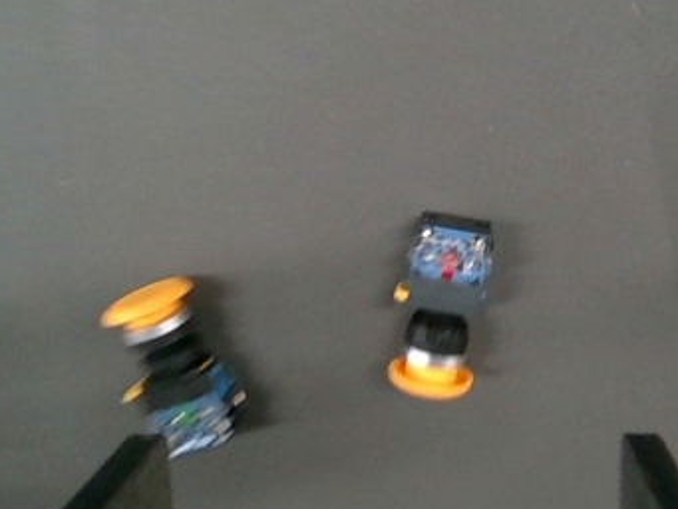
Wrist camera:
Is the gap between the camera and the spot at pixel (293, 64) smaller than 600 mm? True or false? True.
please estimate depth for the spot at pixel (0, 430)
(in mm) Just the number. 428
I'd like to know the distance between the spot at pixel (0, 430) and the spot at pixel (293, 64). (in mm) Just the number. 246
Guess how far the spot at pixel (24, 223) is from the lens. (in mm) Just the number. 394
